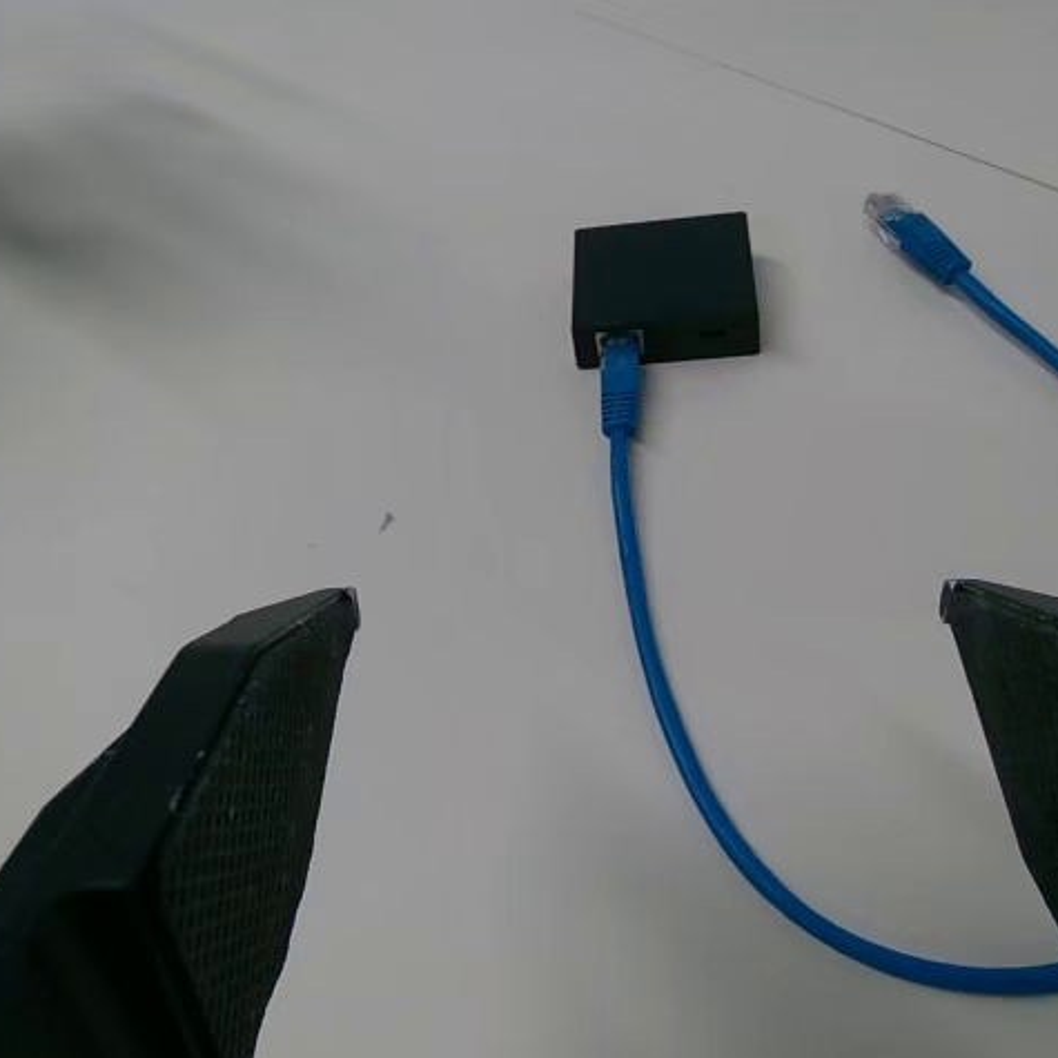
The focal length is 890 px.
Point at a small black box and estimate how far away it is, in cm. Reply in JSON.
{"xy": [671, 279], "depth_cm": 25.4}
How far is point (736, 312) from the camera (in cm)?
24.5
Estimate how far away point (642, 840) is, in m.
0.18
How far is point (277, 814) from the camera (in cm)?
7.6
